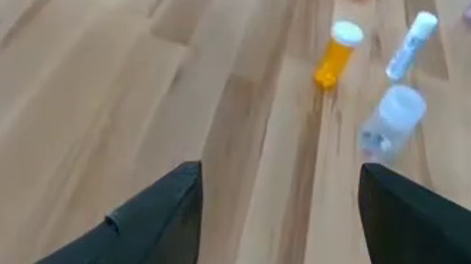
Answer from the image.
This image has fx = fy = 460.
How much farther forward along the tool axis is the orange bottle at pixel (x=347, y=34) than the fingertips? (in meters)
0.290 m.
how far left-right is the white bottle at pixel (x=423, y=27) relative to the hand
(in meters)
Right 0.148 m.
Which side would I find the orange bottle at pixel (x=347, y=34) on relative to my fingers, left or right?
Right.
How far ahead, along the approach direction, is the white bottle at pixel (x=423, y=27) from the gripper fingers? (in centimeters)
32.2 cm.
